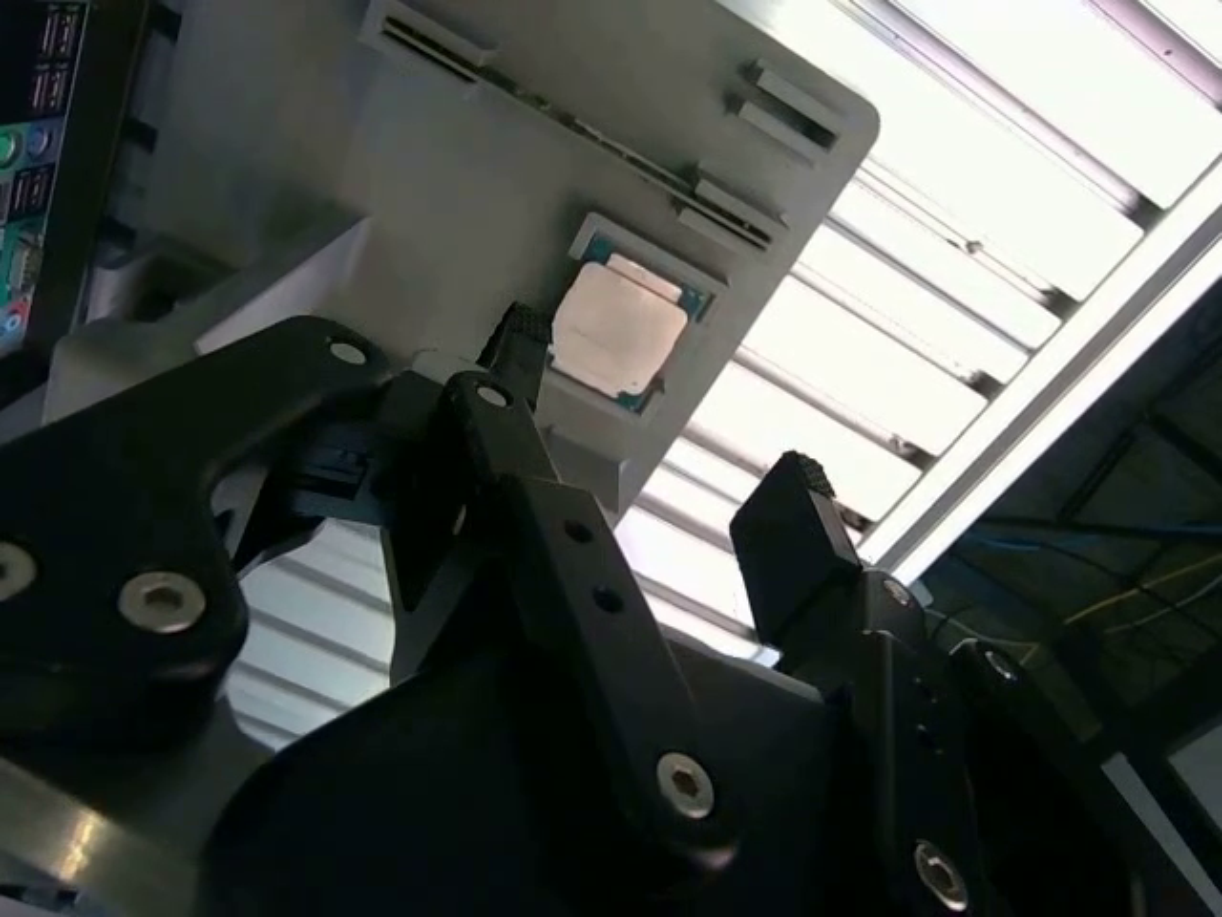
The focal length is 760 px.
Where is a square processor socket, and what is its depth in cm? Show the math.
Location: (617, 329)
Endpoints: (586, 385), (646, 270)
Size in pixels = sqrt((646 - 586)^2 + (385 - 270)^2) = 130 px
Physical size ≈ 4.8 cm
Distance = focal length * physical size / size in pixels = 760 * 4.8 / 130 = 28.1 cm
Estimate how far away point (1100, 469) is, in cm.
120.2
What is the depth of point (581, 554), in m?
0.085
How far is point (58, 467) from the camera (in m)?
0.069
